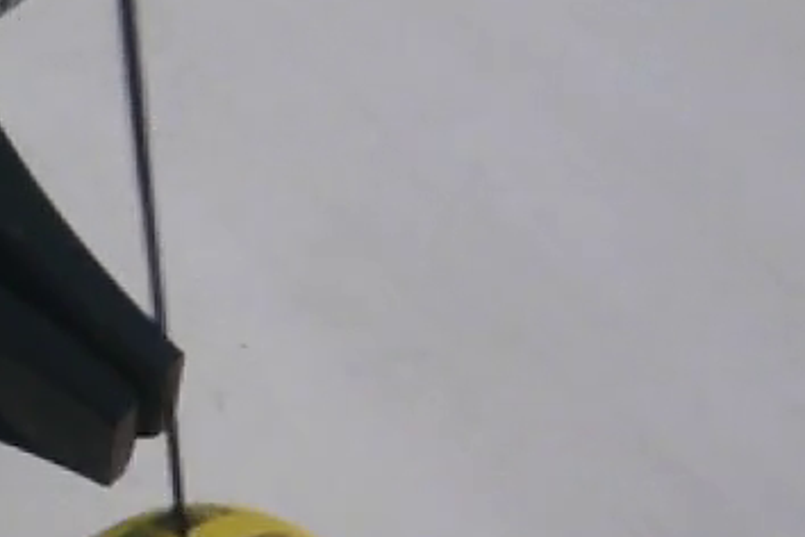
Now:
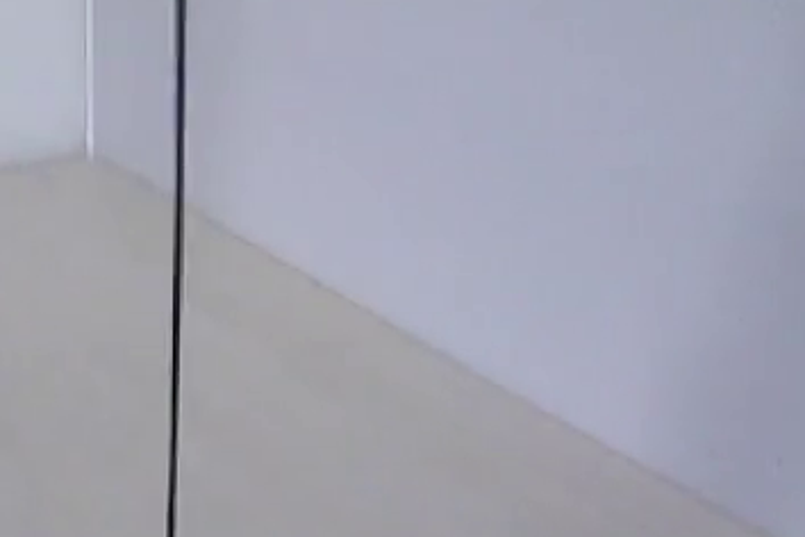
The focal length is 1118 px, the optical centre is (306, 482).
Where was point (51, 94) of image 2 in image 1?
out of view
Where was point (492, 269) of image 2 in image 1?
out of view
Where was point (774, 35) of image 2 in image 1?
out of view
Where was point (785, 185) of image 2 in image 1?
out of view
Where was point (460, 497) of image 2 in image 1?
[765, 79]
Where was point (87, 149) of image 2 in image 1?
out of view
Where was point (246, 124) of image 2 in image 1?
out of view
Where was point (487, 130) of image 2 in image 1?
out of view
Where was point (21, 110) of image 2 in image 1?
out of view
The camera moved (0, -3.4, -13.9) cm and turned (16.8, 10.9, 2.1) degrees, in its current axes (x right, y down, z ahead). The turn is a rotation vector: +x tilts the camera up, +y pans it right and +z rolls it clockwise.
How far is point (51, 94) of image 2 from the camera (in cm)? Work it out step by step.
Same point in image 1: out of view, so can't triangulate
Depth by eye ≈ 96.7 cm
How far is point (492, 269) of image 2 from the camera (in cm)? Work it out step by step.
Same point in image 1: out of view, so can't triangulate
Depth by eye ≈ 71.9 cm
